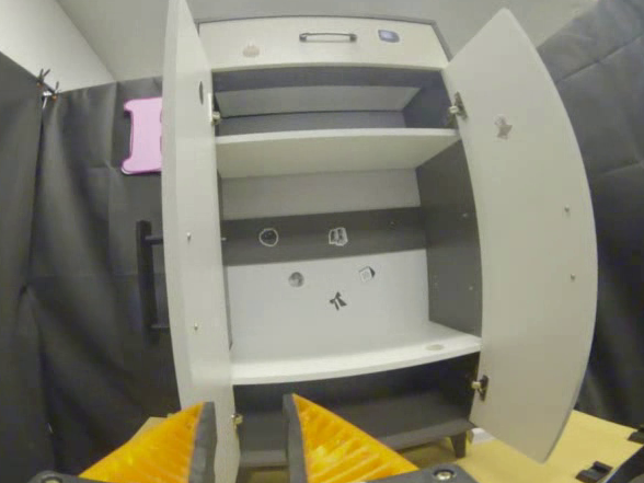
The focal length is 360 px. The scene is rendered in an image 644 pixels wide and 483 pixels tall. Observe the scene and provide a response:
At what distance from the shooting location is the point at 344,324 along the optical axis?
88.0cm

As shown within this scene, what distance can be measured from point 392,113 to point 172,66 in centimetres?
72.8

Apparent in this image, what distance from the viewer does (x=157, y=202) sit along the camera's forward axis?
101.6cm

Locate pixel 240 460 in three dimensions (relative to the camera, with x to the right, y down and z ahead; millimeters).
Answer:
(-121, 460, 516)

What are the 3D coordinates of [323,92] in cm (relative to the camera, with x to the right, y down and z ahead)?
(1.8, -38.5, 74.0)

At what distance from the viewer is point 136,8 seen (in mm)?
1647

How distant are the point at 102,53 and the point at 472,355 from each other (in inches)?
125.55

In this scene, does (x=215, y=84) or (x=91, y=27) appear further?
(x=91, y=27)

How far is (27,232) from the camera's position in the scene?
84.0 centimetres

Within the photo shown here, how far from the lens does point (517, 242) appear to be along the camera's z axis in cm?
51.5

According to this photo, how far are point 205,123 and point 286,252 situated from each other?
1.497 feet

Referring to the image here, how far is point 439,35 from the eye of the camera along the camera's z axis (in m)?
0.630

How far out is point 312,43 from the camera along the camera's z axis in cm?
59.3

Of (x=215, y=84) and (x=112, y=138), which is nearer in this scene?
(x=215, y=84)

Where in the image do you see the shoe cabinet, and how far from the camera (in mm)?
(328,188), 878 mm

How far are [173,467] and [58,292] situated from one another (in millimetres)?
1145

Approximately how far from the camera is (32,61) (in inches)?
45.23

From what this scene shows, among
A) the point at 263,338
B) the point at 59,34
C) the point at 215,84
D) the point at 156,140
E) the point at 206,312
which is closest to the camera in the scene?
the point at 206,312
